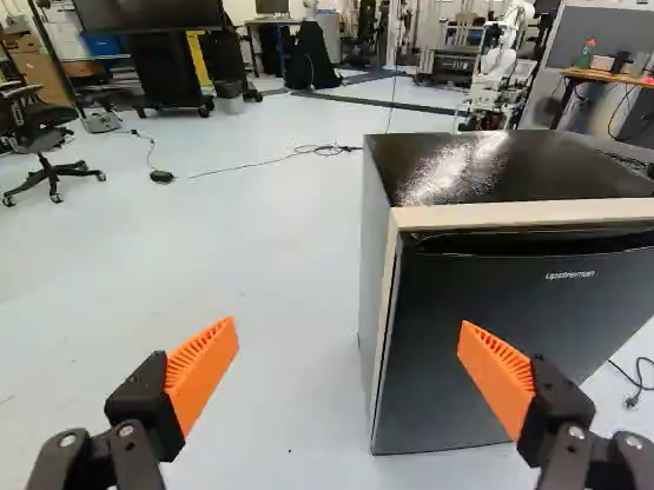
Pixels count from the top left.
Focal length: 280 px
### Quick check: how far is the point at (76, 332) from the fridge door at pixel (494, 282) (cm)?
155cm.

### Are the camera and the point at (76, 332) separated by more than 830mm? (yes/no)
Yes.

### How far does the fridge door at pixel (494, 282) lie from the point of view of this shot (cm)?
36cm.

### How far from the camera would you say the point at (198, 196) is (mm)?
2160mm.

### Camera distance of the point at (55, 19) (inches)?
139in.

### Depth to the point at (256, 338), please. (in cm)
114cm.

